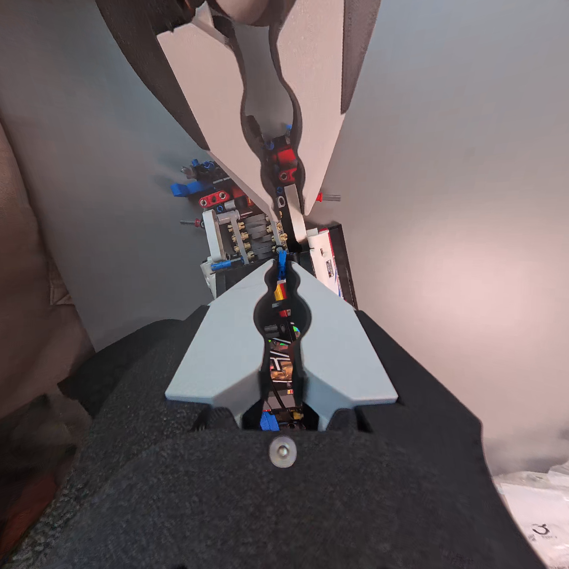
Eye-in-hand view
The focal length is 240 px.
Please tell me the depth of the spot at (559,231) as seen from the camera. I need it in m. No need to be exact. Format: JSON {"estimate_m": 0.18}
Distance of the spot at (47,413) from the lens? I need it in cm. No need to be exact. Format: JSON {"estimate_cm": 134}
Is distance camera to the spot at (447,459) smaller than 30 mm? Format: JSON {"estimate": false}
